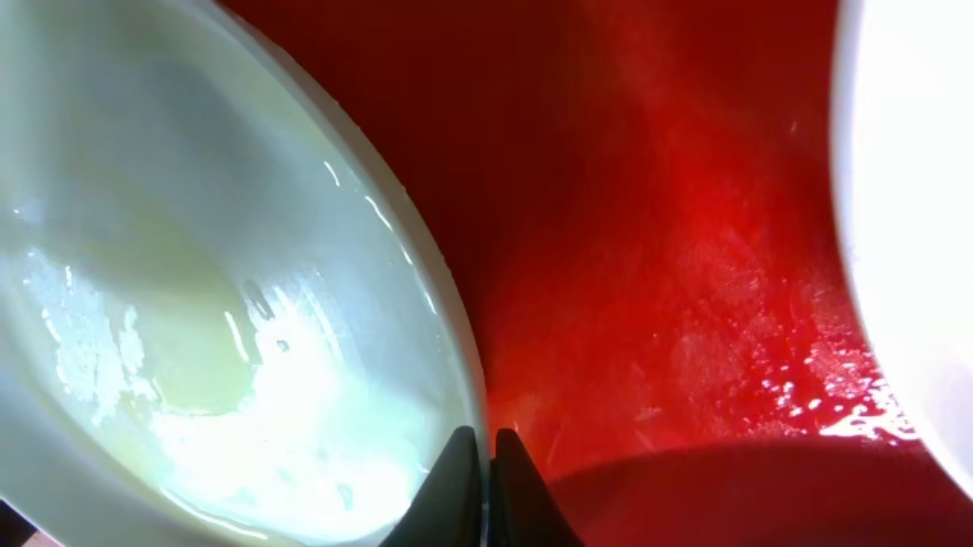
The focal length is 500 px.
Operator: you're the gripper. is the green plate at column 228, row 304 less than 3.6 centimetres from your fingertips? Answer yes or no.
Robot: no
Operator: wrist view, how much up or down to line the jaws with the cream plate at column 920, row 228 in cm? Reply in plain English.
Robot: On the wrist cam picture, the cream plate at column 920, row 228 is away from where the fingers aim, vertically, by 4.9 centimetres up.
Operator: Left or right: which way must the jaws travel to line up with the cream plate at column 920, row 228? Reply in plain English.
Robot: From the hand's current position, the cream plate at column 920, row 228 is to the right.
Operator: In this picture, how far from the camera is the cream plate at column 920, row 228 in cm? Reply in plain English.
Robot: In this image, the depth of the cream plate at column 920, row 228 is roughly 6.5 centimetres.
